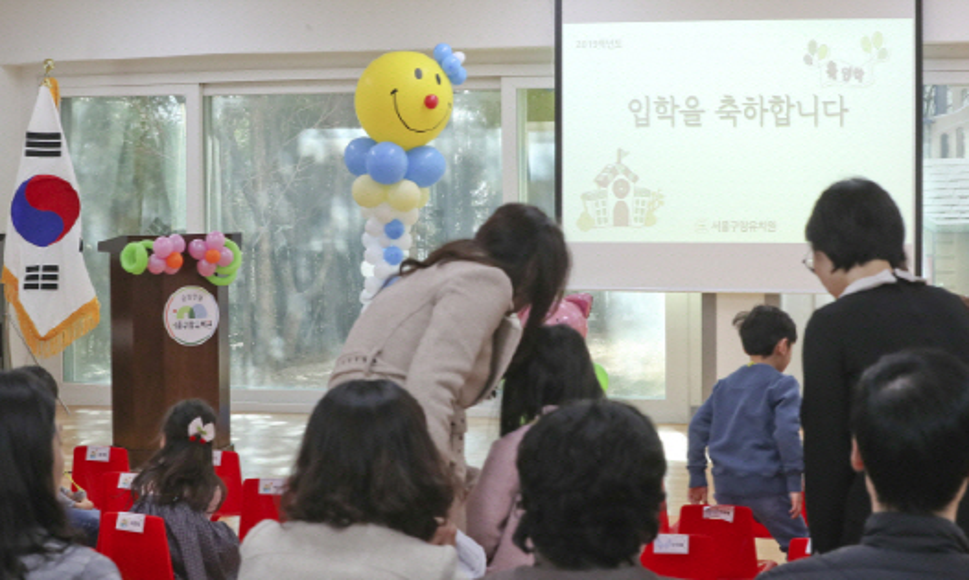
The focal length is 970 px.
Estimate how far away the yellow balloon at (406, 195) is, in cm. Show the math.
Edge pixels: (386, 195), (421, 195)
Physical size: about 18.7 cm
Apparent size = 421 - 386 = 35 px
Distance from the camera = focal length * physical size / apparent size = 970 * 18.7 / 35 = 518.3 cm
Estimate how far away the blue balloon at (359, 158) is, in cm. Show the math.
Edge pixels: (366, 136), (354, 175)
Physical size: about 22.2 cm
Apparent size = sqrt((366 - 354)^2 + (175 - 136)^2) = 41 px
Distance from the camera = focal length * physical size / apparent size = 970 * 22.2 / 41 = 525.2 cm
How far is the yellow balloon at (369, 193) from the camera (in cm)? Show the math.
Edge pixels: (351, 191), (387, 191)
Physical size: about 19.3 cm
Apparent size = 387 - 351 = 36 px
Distance from the camera = focal length * physical size / apparent size = 970 * 19.3 / 36 = 520.0 cm
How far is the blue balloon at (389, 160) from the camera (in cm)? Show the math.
Edge pixels: (386, 141), (386, 185)
Physical size: about 23.3 cm
Apparent size = 185 - 141 = 44 px
Distance from the camera = focal length * physical size / apparent size = 970 * 23.3 / 44 = 513.7 cm
